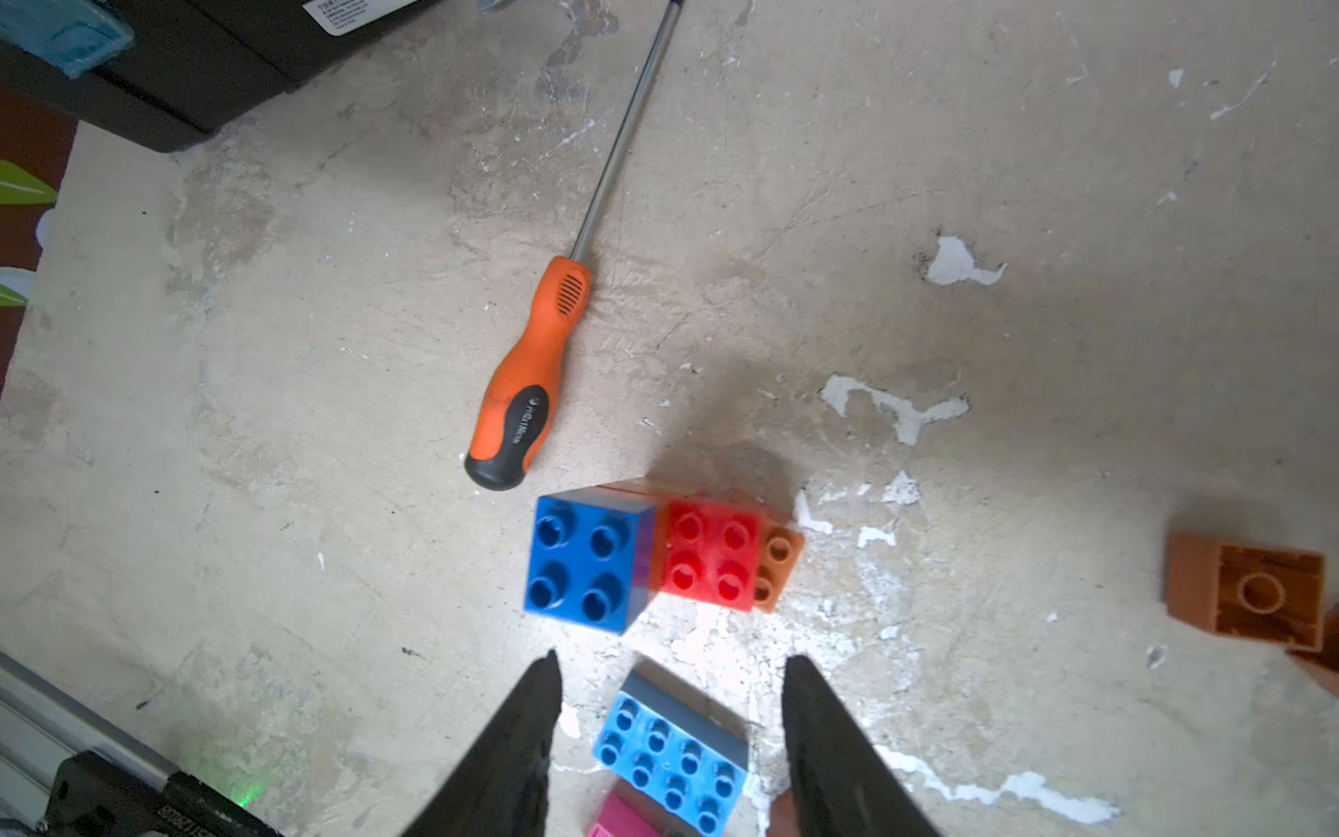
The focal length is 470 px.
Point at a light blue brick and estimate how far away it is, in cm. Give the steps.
Pixel: (670, 761)
Edges: (609, 713), (739, 799)
Span in pixels = √((739 − 609)² + (799 − 713)²) = 156 px
Real span ≈ 6.3 cm
Depth = focal length × real span / span in pixels = 470 × 6.3 / 156 = 19.0 cm
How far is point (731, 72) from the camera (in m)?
0.235
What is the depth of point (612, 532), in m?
0.131
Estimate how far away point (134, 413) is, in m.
0.300
